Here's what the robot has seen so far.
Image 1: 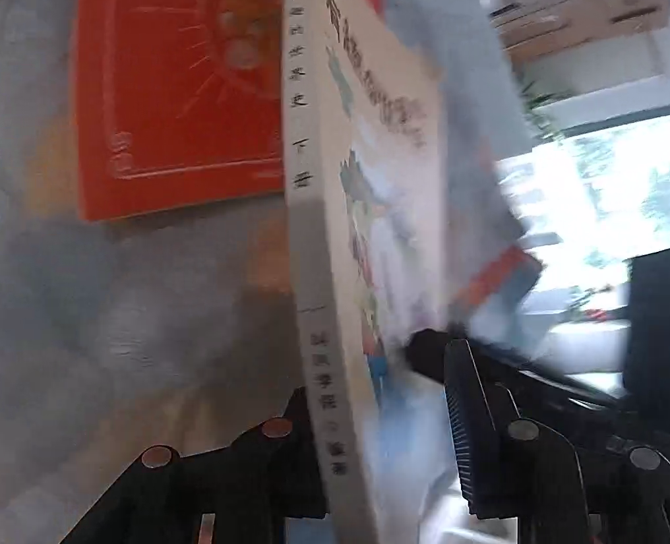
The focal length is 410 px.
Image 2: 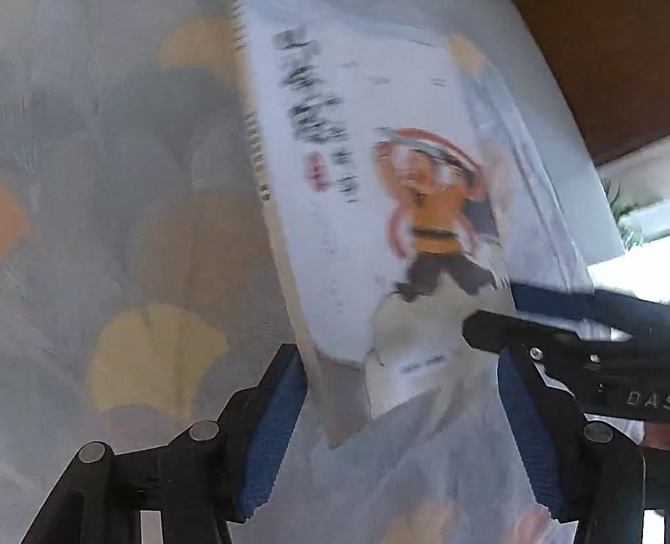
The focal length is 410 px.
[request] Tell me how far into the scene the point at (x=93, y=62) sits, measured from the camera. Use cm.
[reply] Approx. 13.4 centimetres
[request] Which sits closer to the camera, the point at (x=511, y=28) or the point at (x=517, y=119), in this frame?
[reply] The point at (x=517, y=119)
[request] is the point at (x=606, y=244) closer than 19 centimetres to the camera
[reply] No
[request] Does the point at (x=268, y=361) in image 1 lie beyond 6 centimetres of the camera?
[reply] Yes
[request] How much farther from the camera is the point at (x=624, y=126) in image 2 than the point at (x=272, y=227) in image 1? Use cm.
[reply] 16.6 centimetres
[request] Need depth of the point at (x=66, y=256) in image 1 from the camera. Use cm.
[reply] Approx. 10.7 centimetres
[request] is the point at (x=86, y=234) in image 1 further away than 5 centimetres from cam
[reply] Yes
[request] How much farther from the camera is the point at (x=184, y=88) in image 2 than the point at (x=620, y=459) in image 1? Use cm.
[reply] 9.4 centimetres
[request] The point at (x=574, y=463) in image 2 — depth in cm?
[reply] Approx. 6.3 centimetres
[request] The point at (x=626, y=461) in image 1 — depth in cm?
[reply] Approx. 5.9 centimetres
